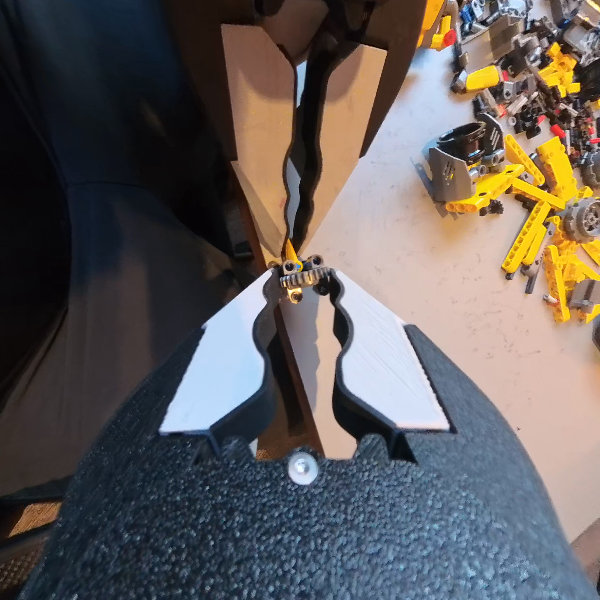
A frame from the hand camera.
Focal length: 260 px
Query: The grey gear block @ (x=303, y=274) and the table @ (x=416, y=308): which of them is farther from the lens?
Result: The table.
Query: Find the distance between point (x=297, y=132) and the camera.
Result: Roughly 151mm.
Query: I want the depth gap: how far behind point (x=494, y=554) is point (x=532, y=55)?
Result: Roughly 174mm.
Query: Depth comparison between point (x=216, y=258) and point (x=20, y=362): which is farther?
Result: Point (x=216, y=258).
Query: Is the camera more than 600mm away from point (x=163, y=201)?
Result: No.
